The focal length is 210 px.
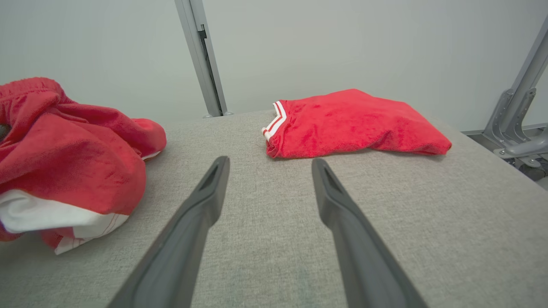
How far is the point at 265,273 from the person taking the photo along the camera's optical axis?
6.11 inches

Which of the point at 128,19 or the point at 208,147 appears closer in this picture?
the point at 208,147

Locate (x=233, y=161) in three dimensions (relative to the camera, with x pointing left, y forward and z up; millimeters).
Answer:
(49, 263, -14)

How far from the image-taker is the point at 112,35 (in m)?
0.54

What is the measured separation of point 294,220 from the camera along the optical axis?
0.19 m

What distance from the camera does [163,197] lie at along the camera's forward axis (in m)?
0.22

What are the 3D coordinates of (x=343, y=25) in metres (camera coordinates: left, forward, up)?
(-0.193, 0.568, 0.347)

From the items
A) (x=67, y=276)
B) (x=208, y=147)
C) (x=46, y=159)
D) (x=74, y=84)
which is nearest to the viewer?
(x=46, y=159)

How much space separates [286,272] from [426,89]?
79.0cm

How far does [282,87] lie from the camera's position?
25.97 inches

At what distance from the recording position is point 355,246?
0.215 feet

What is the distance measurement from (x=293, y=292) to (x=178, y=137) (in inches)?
11.03

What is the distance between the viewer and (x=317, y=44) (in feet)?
1.95

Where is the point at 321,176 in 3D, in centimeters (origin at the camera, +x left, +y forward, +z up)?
(-2.2, 9.2, -1.1)

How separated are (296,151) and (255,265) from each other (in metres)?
0.14

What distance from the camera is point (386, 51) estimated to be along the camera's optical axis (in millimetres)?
613

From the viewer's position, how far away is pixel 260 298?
0.469 ft

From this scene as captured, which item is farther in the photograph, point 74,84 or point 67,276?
point 74,84

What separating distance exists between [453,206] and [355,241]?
0.19 m

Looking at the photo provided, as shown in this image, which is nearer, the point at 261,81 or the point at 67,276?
the point at 67,276

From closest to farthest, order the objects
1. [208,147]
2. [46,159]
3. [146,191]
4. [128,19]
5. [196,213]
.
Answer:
[196,213] → [46,159] → [146,191] → [208,147] → [128,19]

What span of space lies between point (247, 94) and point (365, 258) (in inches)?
25.61

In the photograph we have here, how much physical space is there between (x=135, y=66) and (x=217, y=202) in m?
0.68
